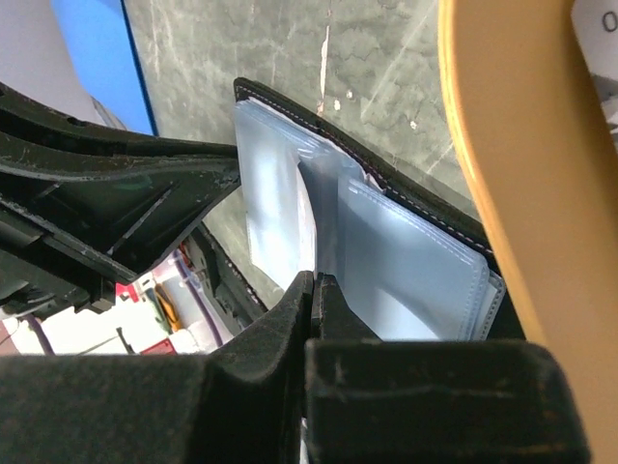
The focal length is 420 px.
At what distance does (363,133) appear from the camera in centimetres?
13.9

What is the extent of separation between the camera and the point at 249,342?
0.086 metres

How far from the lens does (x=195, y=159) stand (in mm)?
208

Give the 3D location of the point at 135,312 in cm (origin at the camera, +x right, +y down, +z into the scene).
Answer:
(-120.5, 56.3, 299.8)

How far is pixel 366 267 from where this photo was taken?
0.154m

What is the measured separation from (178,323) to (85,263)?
653 mm

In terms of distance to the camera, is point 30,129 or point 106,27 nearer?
point 30,129

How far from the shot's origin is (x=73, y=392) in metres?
0.033

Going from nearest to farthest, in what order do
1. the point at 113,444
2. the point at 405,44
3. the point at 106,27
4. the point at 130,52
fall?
the point at 113,444
the point at 405,44
the point at 130,52
the point at 106,27

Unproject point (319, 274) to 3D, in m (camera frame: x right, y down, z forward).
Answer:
(0.004, 0.014, 0.145)

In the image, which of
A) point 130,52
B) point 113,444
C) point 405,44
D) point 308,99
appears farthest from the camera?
point 130,52

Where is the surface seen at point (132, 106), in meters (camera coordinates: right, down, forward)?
(-0.163, -0.116, 0.396)

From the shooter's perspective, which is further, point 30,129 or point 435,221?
point 30,129

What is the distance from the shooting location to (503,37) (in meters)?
0.052

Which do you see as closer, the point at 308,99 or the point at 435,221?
the point at 435,221

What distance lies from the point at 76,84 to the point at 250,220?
1.683 ft

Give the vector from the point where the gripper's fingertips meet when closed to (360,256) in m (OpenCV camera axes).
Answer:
(0.016, -0.009, 0.005)

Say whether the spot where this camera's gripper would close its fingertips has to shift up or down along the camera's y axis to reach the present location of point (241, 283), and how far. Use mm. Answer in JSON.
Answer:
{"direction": "down", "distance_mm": 24}

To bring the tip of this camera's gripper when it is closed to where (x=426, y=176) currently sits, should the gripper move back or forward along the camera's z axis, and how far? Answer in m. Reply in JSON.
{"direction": "back", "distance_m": 0.026}

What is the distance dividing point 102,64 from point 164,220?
0.910 ft

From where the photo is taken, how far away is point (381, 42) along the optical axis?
4.58 inches

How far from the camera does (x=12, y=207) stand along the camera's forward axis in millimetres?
174

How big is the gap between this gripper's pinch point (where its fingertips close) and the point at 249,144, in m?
0.076

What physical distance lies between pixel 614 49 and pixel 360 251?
0.108 m

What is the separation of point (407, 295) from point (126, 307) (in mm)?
3205

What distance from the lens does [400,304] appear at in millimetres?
144

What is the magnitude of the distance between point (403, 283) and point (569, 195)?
83 mm
